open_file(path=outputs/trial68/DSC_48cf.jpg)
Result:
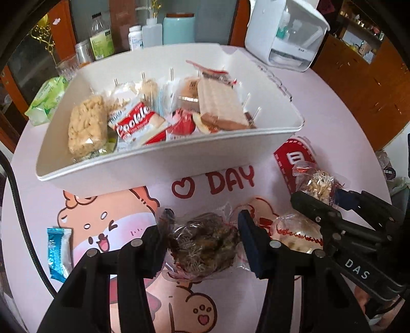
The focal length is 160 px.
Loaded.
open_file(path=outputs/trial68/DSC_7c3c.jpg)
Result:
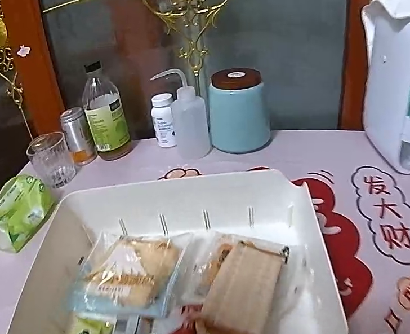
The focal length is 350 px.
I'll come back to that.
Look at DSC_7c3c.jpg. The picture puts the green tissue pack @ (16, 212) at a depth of twenty-one inches.
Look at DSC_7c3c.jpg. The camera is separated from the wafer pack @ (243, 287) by twelve inches.
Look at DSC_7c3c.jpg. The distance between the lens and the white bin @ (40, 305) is thirteen inches.
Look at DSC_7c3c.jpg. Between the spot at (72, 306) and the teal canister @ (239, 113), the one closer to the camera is the spot at (72, 306).
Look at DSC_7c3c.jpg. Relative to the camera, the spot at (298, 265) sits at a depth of fourteen inches.
